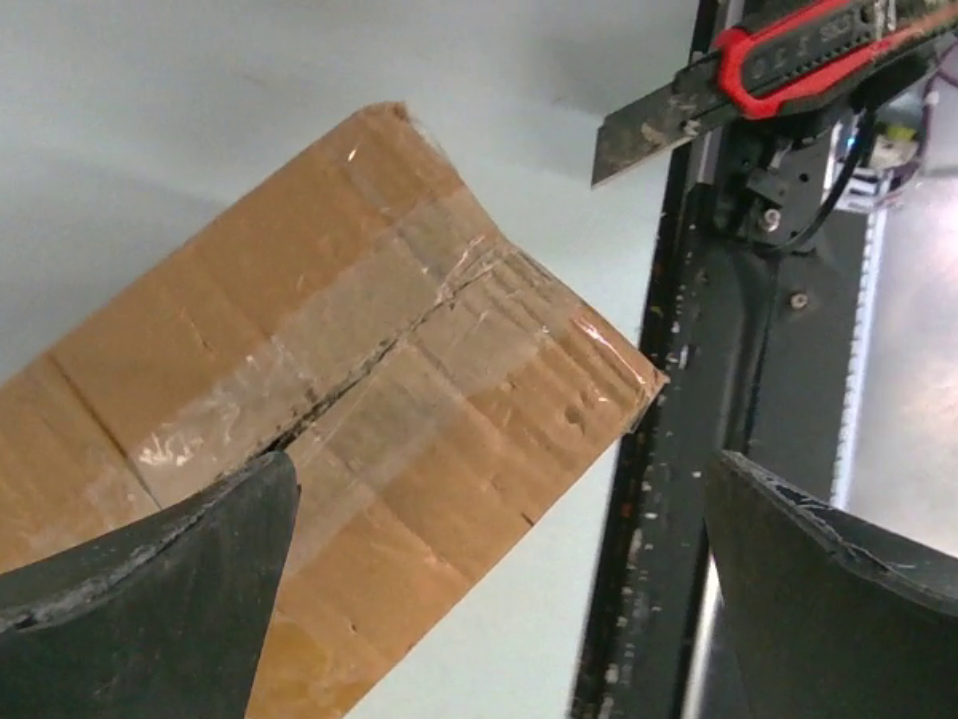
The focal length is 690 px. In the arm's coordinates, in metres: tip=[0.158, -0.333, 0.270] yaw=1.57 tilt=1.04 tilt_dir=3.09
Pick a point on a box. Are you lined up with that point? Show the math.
Box: at (347, 331)
Spot straight below the gripper: (484, 473)
Offset right in the picture ≈ -0.040 m
Offset up in the picture ≈ 0.041 m
Picture right, in the arm's axes = (cos(yaw), sin(yaw)) = (cos(1.57), sin(1.57)) = (0.001, 1.000)
Picture up, in the arm's axes = (-sin(yaw), cos(yaw)) = (-1.000, 0.001)
Move = offset right × picture right + offset up × picture up = -0.040 × (0.001, 1.000) + 0.041 × (-1.000, 0.001) = (-0.041, -0.040) m
Target = tip + move = (0.158, -0.333) + (-0.041, -0.040) = (0.117, -0.373) m
Length of the move = √((-0.041)² + (-0.040)²) = 0.057 m
Lined up (within 0.02 m)? 0.057 ≥ 0.02, so no
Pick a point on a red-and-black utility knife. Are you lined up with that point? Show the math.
Red-and-black utility knife: at (784, 64)
Spot straight below the gripper: (484, 473)
Offset right in the picture ≈ 0.083 m
Offset up in the picture ≈ 0.114 m
Picture right, in the arm's axes = (cos(yaw), sin(yaw)) = (cos(1.57), sin(1.57)) = (0.001, 1.000)
Picture up, in the arm's axes = (-sin(yaw), cos(yaw)) = (-1.000, 0.001)
Move = offset right × picture right + offset up × picture up = 0.083 × (0.001, 1.000) + 0.114 × (-1.000, 0.001) = (-0.114, 0.083) m
Target = tip + move = (0.158, -0.333) + (-0.114, 0.083) = (0.044, -0.250) m
Length of the move = √((-0.114)² + 0.083²) = 0.141 m
Lined up (within 0.02 m)? 0.141 ≥ 0.02, so no
